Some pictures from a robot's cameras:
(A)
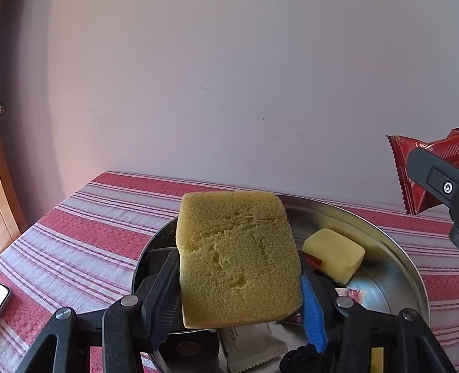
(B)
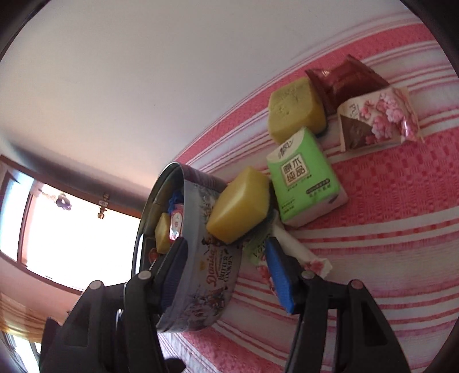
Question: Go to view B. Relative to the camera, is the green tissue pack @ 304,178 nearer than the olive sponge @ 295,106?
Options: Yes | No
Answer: Yes

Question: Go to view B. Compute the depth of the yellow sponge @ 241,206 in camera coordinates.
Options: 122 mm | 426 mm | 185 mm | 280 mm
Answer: 122 mm

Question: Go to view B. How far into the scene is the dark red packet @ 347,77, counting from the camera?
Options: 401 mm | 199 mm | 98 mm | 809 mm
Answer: 98 mm

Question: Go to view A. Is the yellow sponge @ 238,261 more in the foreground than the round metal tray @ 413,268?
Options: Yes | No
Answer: Yes

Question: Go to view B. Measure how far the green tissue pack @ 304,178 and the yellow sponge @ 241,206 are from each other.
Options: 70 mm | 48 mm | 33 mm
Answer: 48 mm

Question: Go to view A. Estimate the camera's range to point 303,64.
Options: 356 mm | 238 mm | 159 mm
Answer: 356 mm

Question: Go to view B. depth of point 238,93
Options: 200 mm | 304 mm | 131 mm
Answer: 304 mm

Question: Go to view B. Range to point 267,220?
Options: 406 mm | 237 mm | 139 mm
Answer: 139 mm

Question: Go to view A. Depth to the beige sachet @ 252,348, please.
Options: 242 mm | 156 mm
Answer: 156 mm

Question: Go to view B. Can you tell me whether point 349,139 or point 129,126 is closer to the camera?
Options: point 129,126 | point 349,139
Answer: point 349,139

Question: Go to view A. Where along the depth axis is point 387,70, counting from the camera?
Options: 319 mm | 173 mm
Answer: 319 mm

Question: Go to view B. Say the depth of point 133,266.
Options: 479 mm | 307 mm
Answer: 307 mm

